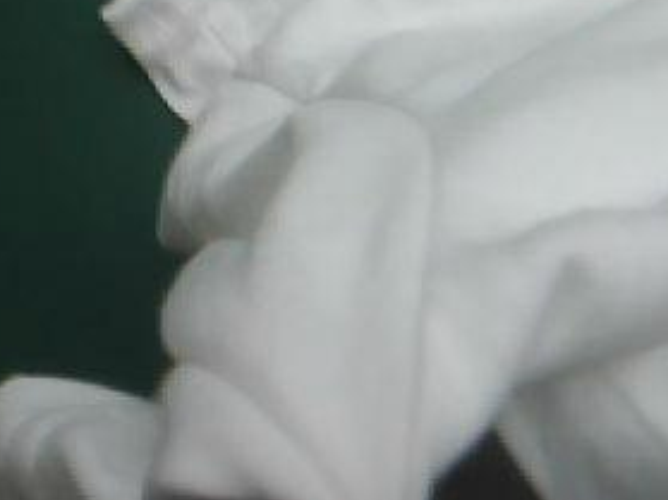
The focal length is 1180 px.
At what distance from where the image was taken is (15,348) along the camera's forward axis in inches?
11.31

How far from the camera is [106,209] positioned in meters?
0.292

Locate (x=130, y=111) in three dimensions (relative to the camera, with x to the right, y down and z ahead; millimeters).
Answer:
(-51, -35, 295)

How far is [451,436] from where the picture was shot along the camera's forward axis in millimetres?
100

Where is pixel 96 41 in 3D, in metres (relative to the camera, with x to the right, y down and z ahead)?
(-0.060, -0.053, 0.299)

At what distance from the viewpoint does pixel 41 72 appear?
0.979 ft

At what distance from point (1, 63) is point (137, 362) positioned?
8.4 cm

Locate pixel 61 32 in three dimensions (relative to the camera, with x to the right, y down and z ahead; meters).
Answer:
(-0.069, -0.056, 0.300)

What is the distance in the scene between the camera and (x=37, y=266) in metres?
0.290

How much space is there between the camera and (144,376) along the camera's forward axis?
0.933 feet

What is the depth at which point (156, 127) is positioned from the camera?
0.965 ft

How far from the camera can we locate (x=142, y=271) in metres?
0.289

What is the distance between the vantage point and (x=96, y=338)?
287 millimetres
